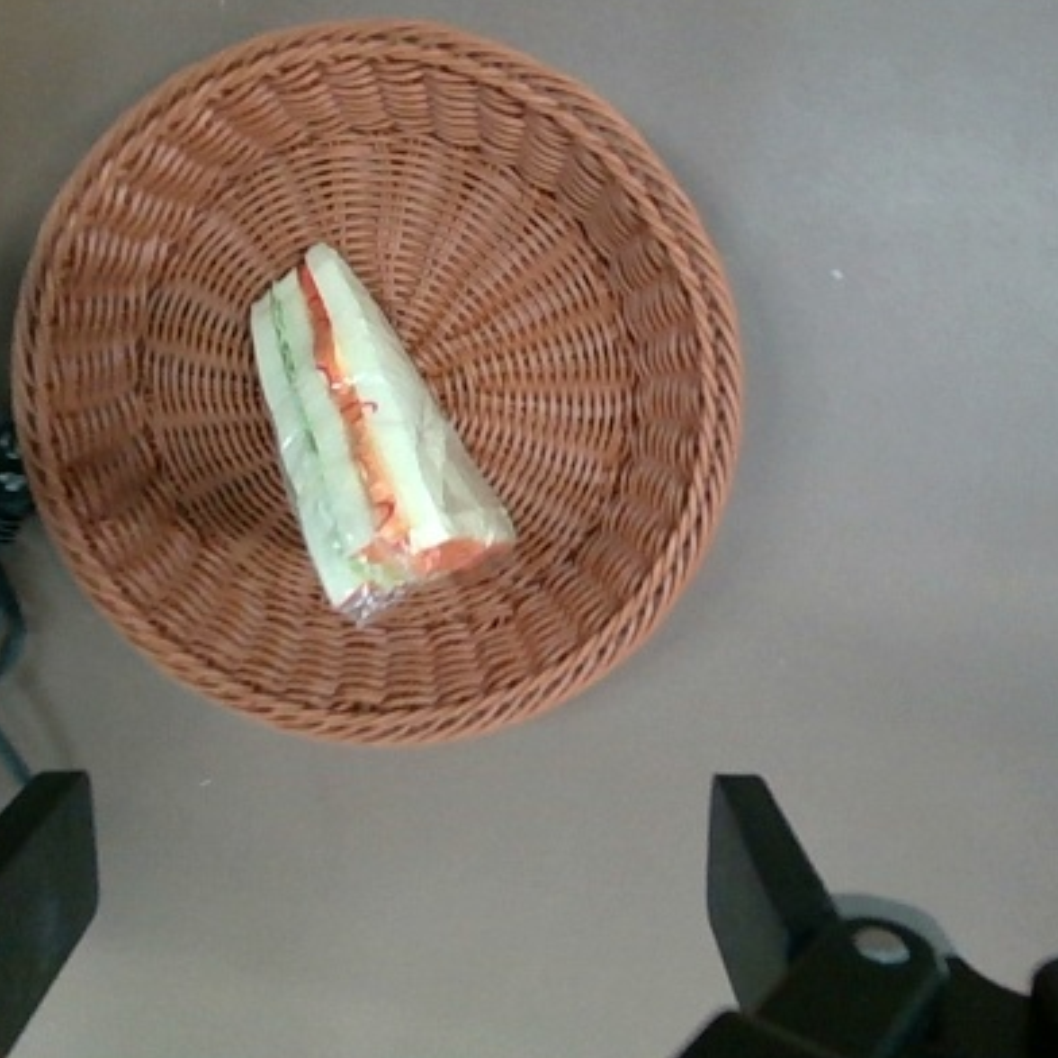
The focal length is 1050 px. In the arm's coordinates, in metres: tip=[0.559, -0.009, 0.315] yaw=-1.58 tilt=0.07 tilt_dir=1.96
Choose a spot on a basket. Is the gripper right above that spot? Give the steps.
Basket: pixel (616, 198)
Going straight down, the gripper lands at: (496, 445)
Error right in the image ≈ 0.048 m
Error up in the image ≈ 0.101 m
Image right, in the arm's axes = (cos(yaw), sin(yaw)) = (cos(-1.58), sin(-1.58)) = (-0.009, -1.000)
Image up, in the arm's axes = (-sin(yaw), cos(yaw)) = (1.000, -0.009)
Move = error right × image right + error up × image up = 0.048 × (-0.009, -1.000) + 0.101 × (1.000, -0.009) = (0.101, -0.049) m
Goal = tip + move = (0.559, -0.009) + (0.101, -0.049) = (0.660, -0.058) m
Distance to move = √(0.101² + (-0.049)²) = 0.112 m
Lined up (within 0.02 m)? 0.112 ≥ 0.02, so no
